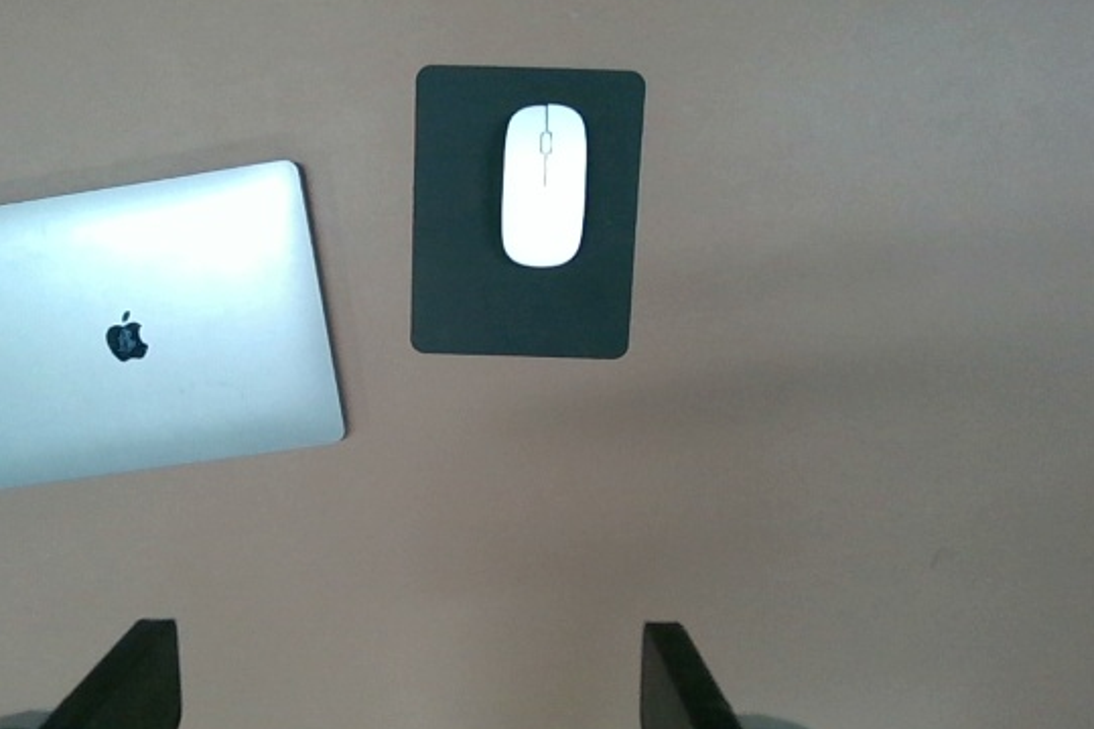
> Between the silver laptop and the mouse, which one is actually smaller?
The mouse
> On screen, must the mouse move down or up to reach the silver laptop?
Down
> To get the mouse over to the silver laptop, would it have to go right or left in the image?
Left
